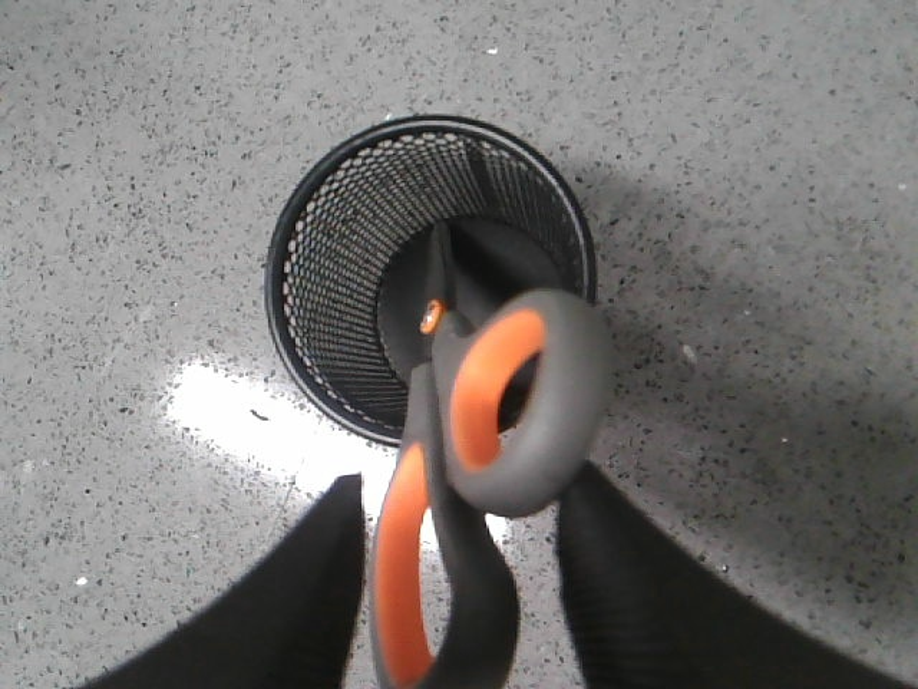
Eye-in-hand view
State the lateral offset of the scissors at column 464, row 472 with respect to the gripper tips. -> 0.001 m to the left.
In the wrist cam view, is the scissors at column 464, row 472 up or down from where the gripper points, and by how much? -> 0.016 m up.
